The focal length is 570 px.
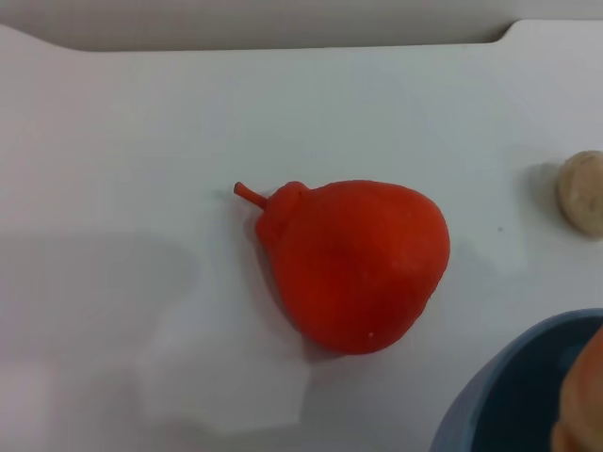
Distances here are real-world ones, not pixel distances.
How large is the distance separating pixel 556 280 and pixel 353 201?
0.567 ft

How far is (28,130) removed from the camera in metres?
0.26

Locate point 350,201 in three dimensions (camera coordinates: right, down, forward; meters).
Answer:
(0.024, -0.011, 0.245)

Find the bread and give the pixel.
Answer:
[584,405]

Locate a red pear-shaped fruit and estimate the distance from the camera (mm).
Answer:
(354, 264), 235 mm

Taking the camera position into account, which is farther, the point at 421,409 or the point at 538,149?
the point at 538,149

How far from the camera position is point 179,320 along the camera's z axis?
0.25 meters

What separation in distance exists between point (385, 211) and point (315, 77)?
5.55 inches

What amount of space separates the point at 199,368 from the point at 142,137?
0.12 m

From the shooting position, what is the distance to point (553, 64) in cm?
45.6

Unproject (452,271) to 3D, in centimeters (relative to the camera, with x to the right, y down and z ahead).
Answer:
(8.8, 2.4, 32.0)

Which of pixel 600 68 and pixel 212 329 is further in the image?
pixel 600 68

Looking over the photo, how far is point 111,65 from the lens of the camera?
11.76 inches

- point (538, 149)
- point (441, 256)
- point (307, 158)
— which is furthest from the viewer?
point (538, 149)

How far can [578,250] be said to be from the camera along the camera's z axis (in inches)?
14.47

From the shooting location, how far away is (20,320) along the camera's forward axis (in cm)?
22.5

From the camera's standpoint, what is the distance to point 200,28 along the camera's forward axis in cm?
34.3

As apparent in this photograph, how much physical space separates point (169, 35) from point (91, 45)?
44 millimetres

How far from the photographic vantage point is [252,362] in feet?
0.83
